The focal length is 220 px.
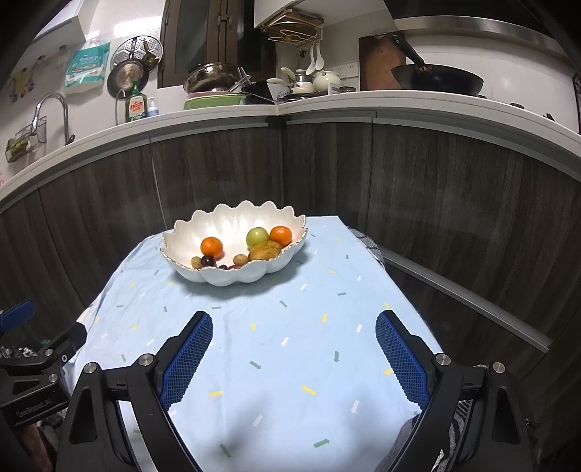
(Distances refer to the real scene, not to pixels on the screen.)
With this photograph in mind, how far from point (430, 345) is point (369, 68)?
118.8 centimetres

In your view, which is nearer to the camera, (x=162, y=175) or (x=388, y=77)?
(x=162, y=175)

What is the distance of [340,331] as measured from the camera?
270 millimetres

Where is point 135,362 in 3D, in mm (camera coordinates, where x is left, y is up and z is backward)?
(61, -44, -62)

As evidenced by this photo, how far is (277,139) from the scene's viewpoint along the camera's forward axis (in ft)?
2.370

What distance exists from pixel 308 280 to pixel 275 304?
76mm

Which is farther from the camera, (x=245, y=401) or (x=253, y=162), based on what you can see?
(x=253, y=162)

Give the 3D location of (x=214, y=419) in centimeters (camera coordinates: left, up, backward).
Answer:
(7.9, -16.9, -16.4)

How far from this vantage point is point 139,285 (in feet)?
1.156

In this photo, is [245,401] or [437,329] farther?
[437,329]

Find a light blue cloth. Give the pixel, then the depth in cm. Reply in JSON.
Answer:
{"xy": [291, 345], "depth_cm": 25.6}

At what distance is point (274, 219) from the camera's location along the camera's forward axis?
50.4cm

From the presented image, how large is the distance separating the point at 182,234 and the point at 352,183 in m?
0.431

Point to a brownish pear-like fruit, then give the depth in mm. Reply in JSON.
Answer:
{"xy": [264, 251], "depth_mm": 378}

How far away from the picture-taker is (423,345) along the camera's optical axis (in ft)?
0.249

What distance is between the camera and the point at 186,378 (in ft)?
0.246

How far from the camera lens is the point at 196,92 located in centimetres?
75.7

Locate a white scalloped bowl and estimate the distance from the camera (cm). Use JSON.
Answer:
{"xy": [225, 278], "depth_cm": 31.0}

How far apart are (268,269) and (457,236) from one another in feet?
1.231

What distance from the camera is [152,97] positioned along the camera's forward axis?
0.720 m
